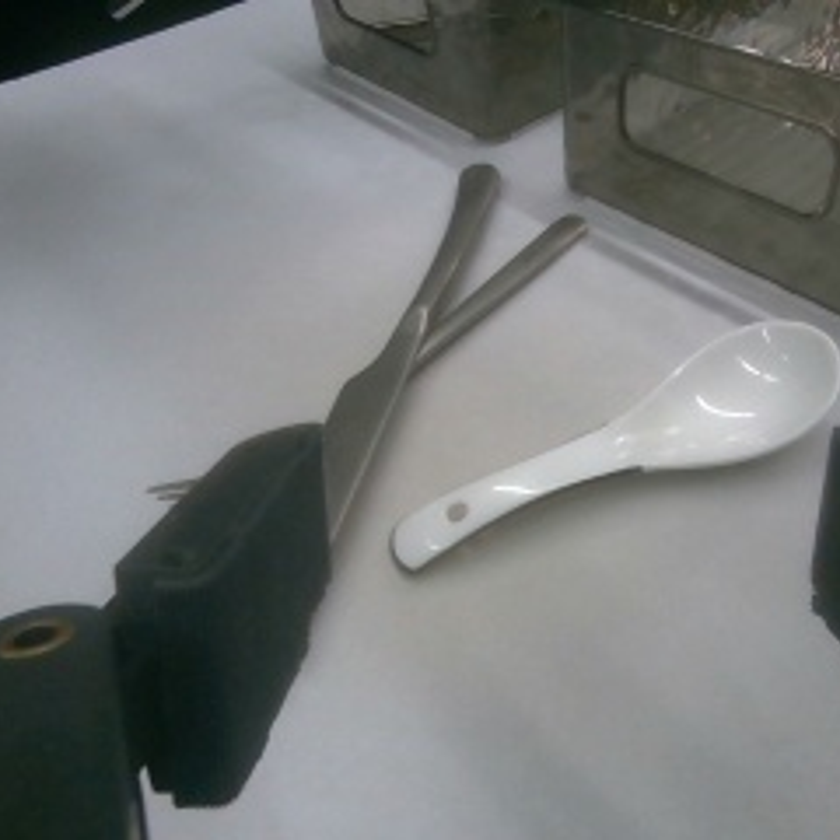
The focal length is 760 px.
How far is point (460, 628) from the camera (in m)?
0.191
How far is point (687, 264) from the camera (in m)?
0.282
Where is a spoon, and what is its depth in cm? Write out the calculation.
Position in the image: (747, 393)
Opposite edges: (404, 565), (833, 351)
Size in the image = √((833 − 404)² + (565 − 351)²) = 479 px
Physical size ≈ 13.5 cm
Distance = focal length × physical size ÷ size in the image = 760 × 13.5 ÷ 479 = 21.4 cm
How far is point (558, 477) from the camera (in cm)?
21.0
